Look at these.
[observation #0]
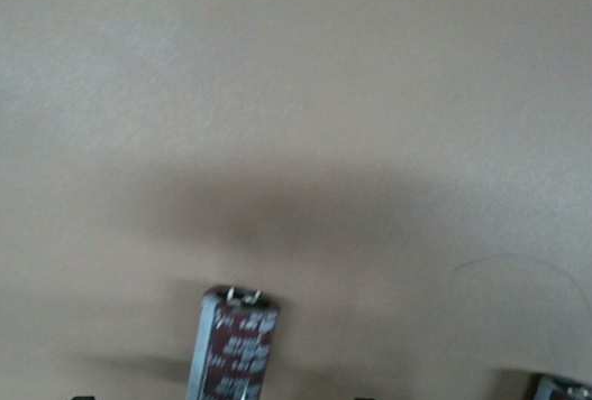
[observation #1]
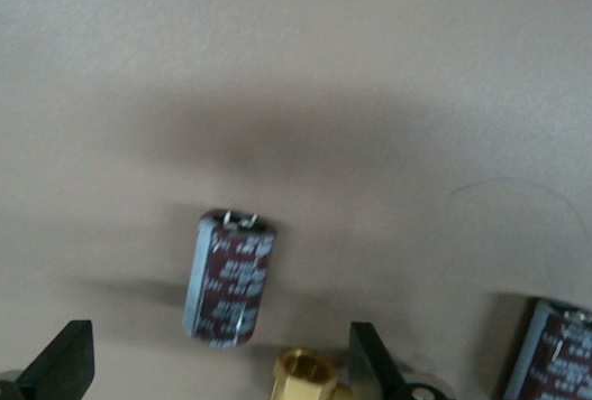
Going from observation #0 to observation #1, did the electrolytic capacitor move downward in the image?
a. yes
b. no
b
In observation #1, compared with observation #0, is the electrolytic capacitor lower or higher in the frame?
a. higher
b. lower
a
